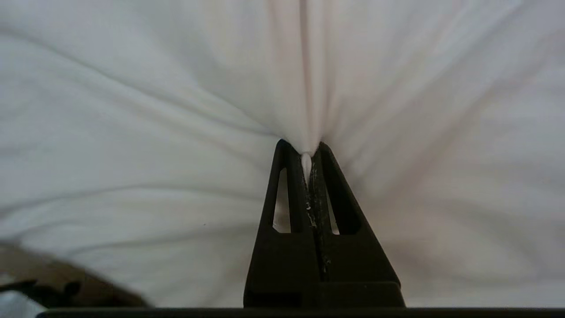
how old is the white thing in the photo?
i can't tell its age from a photo.
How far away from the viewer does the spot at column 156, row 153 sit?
Estimated at 15.4cm.
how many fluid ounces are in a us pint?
16 fluid ounces
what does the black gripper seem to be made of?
it looks like black plastic, though it could be some other hard material.
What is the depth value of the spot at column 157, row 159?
Its depth is about 15.4cm.
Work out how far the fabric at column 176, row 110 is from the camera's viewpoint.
Maybe 15.0cm.
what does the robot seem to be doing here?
it looks like the gripper is pinching and pulling on some white cloth.
